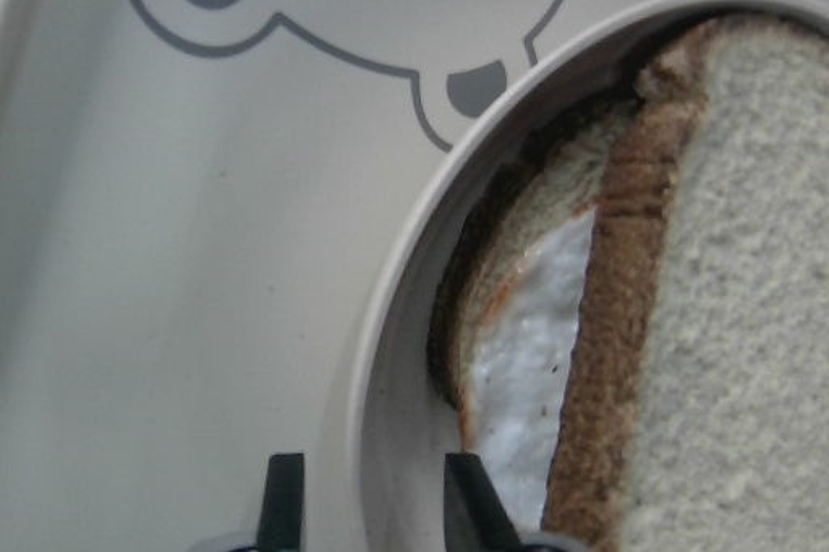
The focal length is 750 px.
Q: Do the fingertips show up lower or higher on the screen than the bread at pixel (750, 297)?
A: Lower.
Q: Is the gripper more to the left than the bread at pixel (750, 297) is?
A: yes
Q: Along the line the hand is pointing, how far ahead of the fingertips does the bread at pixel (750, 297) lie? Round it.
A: Approx. 0.04m.
